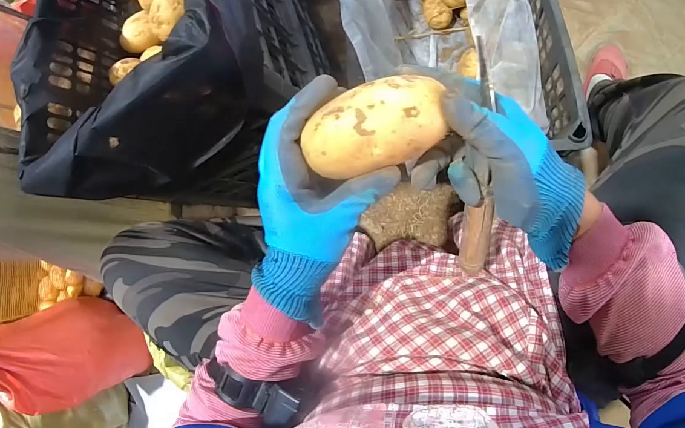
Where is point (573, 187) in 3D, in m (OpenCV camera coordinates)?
(0.169, -0.019, 0.234)

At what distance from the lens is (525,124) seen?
23.9cm

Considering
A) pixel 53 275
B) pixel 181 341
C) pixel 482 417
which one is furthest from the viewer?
pixel 53 275

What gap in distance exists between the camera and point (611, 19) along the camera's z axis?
59.7 cm

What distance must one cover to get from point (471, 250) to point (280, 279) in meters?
0.169

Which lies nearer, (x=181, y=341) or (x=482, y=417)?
(x=482, y=417)

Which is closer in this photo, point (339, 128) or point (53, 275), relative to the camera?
point (339, 128)

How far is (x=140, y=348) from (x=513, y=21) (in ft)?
3.915

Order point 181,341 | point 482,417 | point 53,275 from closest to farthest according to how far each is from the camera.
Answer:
point 482,417
point 181,341
point 53,275

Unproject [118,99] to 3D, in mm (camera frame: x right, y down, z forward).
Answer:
(-200, -102, 278)

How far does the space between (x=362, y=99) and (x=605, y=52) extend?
70.9cm

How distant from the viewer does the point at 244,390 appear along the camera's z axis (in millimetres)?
305

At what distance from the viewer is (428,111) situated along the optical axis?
23.3cm

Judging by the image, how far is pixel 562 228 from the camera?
24.0 centimetres

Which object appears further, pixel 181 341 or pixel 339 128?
pixel 181 341

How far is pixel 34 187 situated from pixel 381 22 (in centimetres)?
61.4

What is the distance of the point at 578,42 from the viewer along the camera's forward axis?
621 millimetres

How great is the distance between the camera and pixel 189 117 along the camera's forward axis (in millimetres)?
378

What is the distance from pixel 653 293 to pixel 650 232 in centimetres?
5.1

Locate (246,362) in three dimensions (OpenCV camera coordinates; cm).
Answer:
(-8.3, 13.0, 30.0)

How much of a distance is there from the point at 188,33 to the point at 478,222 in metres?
0.280

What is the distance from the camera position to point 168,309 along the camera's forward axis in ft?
1.369

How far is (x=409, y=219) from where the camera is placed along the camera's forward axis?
0.751m
